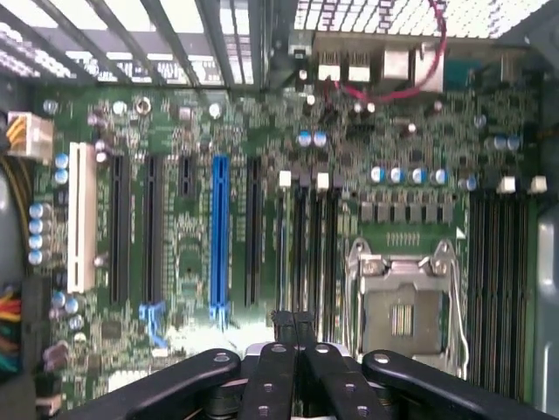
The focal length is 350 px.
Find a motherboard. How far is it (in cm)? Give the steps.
Pixel: (212, 210)
Edges: (43, 248), (471, 247)
Size in the image = √((471 - 43)² + (248 - 247)²) = 428 px
Actual size ≈ 27.1 cm
Depth = focal length × actual size / size in the image = 350 × 27.1 / 428 = 22.2 cm
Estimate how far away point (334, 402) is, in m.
0.078
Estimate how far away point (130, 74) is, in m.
0.196
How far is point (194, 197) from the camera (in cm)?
21.2
